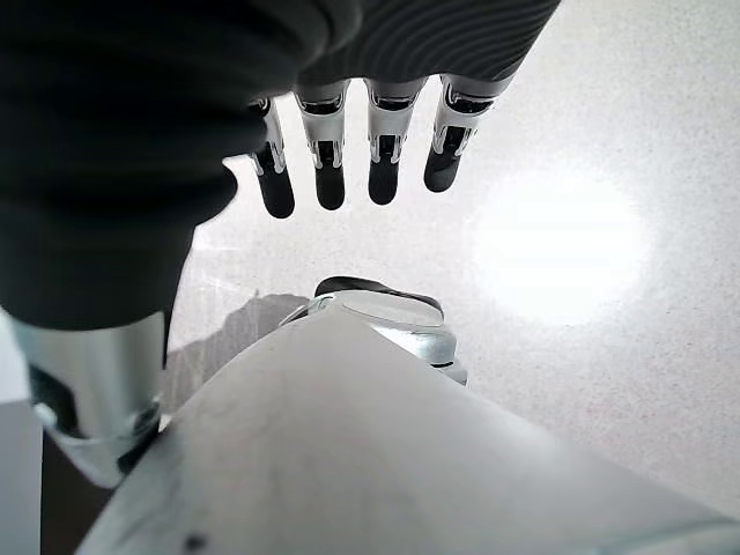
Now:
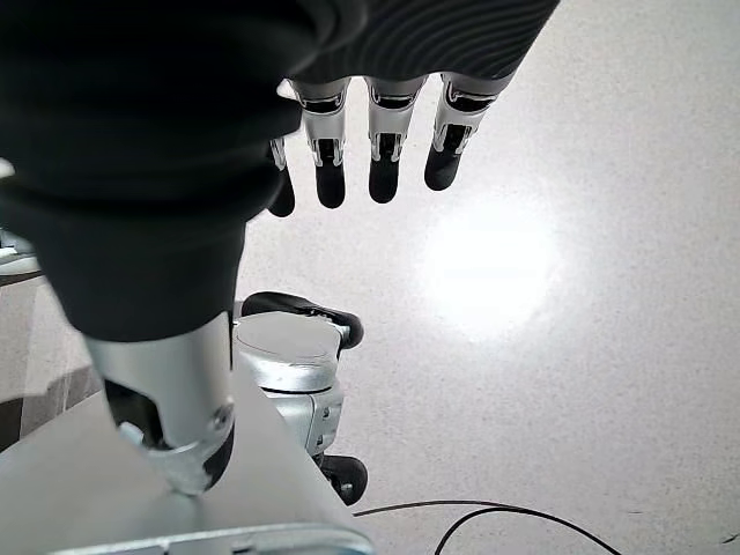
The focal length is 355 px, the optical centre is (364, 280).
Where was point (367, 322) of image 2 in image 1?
[449, 305]
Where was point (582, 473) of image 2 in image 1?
[710, 473]
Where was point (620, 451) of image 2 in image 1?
out of view
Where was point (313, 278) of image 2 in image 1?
[389, 260]
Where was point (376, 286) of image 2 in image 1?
[457, 266]
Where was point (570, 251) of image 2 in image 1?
[691, 215]
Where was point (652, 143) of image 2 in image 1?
out of view
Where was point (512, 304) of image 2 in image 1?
[619, 281]
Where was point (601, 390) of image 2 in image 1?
[734, 378]
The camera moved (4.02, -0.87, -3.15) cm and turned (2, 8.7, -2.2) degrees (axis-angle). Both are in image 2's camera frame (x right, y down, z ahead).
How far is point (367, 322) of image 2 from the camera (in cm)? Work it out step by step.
Match in image 1: (449, 305)
Lens distortion: small
Without the rotation = (449, 305) rotated by (-2, -8.7, 2.2) degrees = (393, 319)
Disparity in x = 393 − 367 = 26 px
Pixels from centre = 393 − 364 = 29 px
Depth = (focal length × move right − pixels from centre × move ahead) ÷ disparity = (355 × 4.02 − 29 × (-3.15)) ÷ 26 = (1427.1 − (-91.35)) ÷ 26 = 1518.45 ÷ 26 = 58.4 cm
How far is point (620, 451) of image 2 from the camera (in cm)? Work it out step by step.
Match in image 1: out of view, so can't triangulate
Depth by eye ≈ 58.4 cm
